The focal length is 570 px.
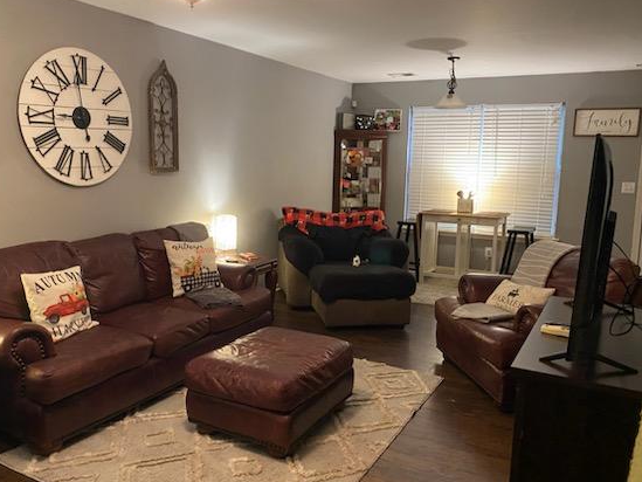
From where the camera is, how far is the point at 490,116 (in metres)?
6.73

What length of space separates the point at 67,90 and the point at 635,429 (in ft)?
11.3

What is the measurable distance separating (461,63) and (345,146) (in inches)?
74.3

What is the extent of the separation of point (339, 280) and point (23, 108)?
257cm

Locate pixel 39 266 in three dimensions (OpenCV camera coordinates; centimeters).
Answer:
(-158, 14, 316)

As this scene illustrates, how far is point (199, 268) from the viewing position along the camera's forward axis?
4.02 meters

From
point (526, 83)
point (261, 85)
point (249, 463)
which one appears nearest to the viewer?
point (249, 463)

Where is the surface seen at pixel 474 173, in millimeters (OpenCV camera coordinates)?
(1842, -808, 6924)

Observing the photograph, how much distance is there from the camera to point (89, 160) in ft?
12.3

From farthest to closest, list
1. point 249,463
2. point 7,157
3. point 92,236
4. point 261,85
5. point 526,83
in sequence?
point 526,83 → point 261,85 → point 92,236 → point 7,157 → point 249,463

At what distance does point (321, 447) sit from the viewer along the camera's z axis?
9.37 feet

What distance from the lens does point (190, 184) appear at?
184 inches

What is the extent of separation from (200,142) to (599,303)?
3317 mm

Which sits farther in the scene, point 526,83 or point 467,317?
point 526,83

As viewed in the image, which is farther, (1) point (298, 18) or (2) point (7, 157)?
(1) point (298, 18)

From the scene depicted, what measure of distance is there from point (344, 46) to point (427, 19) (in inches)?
43.8

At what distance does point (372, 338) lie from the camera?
459 centimetres

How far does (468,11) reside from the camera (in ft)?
12.0

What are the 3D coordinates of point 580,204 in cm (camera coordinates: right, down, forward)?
(287, -41, 640)

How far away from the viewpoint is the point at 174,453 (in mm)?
2747

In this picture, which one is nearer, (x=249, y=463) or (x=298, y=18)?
(x=249, y=463)

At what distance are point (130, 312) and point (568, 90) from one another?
5.21 m

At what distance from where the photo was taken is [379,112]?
717 centimetres
